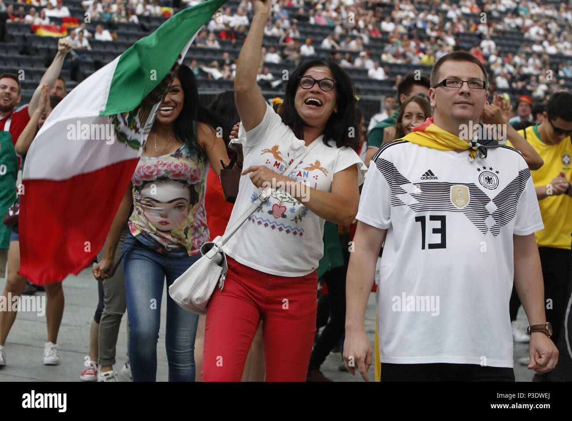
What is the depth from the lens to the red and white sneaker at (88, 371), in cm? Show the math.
Opposite edges: (88, 358), (88, 381)
Real span parallel to the image plane ≈ 16.7 cm
Span in the image = 381 - 358 = 23 px
Focal length ≈ 720 px
Depth = focal length × real span / span in the image = 720 × 16.7 / 23 = 522.8 cm
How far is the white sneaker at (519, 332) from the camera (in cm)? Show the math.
Opposite edges: (515, 321), (515, 342)
Real span parallel to the image plane ≈ 20.8 cm
Span in the image = 342 - 321 = 21 px
Depth = focal length × real span / span in the image = 720 × 20.8 / 21 = 713.1 cm
